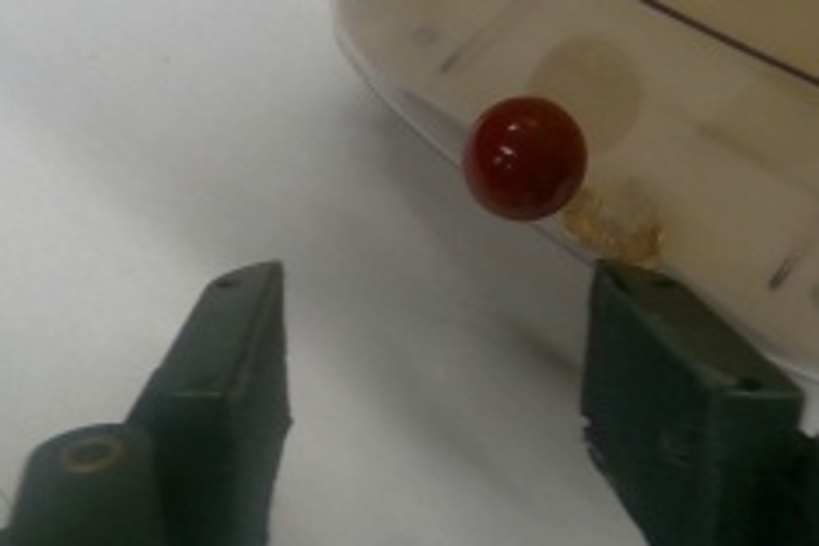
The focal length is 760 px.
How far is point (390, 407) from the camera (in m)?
0.15
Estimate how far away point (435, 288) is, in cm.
15.9
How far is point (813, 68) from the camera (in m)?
0.16
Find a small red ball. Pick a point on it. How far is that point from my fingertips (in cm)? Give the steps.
Where the fingertips would meet: at (429, 323), depth ~ 11.2 cm
Small red ball: at (523, 148), depth ~ 10.4 cm
Forward = object depth - fingertip depth = 10.4 - 11.2 = -0.8 cm
Right of the fingertips ~ 1.2 cm
Down from the fingertips ~ -2.4 cm
Straight-line distance = sqrt(forward**2 + right**2 + down**2) = sqrt((-0.8)**2 + 1.2**2 + (-2.4)**2) = 2.8 cm
